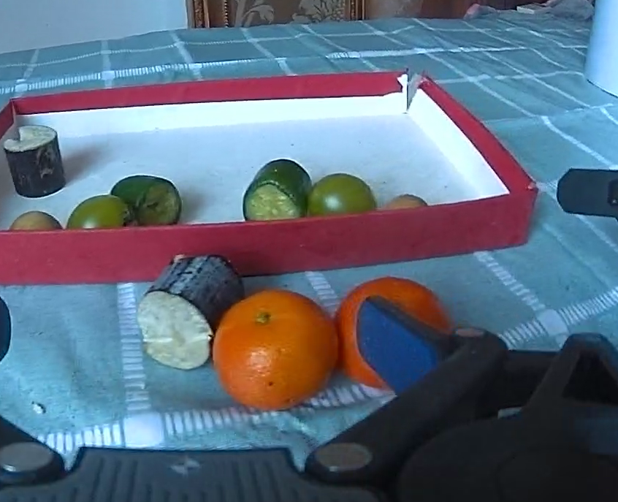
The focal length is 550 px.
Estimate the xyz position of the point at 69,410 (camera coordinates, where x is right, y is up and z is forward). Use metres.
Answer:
(-0.084, -0.062, 0.181)

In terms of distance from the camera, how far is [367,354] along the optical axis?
5.52 inches

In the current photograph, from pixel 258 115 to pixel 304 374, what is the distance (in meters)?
0.262

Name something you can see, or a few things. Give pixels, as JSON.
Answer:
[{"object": "red tray", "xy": [231, 251]}]

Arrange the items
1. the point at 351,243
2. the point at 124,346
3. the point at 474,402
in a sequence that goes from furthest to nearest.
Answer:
the point at 351,243
the point at 124,346
the point at 474,402

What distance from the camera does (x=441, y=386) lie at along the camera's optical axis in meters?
0.086

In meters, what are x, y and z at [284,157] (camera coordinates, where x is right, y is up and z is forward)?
(-0.016, 0.062, 0.359)

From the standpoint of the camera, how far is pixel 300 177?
28.4cm

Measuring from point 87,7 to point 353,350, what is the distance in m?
0.836

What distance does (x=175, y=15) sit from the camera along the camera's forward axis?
87.5 centimetres

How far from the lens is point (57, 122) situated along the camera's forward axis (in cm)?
36.5

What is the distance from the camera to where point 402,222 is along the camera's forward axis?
0.252m

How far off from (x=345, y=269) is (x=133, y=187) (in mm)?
115

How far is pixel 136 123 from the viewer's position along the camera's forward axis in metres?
0.379

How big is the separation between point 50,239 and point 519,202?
0.228m

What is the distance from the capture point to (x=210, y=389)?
20.0cm

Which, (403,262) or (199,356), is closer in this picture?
(199,356)

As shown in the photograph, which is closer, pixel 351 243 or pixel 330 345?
pixel 330 345
